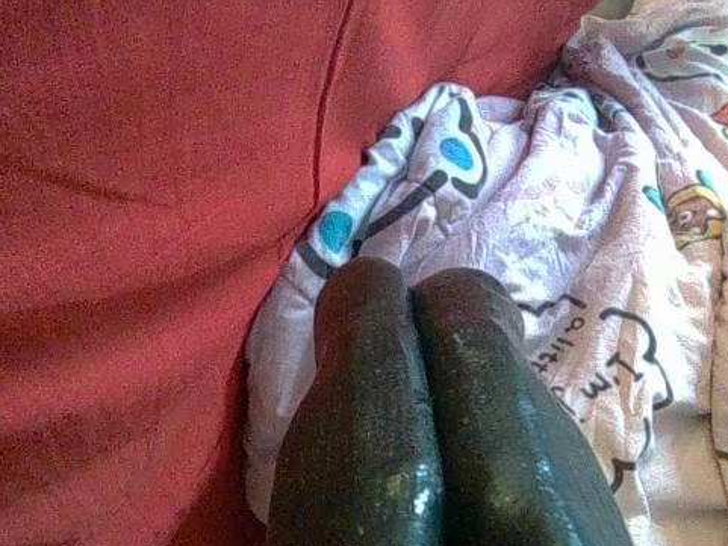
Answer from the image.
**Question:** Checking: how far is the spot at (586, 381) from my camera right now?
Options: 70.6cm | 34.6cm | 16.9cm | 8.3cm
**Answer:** 34.6cm

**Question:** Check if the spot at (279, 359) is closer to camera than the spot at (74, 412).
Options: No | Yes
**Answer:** No

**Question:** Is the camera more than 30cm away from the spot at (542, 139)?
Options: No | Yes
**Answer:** Yes

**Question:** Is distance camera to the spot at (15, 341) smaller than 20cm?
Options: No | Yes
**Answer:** Yes

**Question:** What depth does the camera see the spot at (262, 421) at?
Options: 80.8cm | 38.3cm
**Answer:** 38.3cm

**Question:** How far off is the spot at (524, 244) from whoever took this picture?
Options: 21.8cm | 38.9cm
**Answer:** 38.9cm

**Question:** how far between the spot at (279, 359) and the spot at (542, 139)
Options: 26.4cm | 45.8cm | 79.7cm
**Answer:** 26.4cm

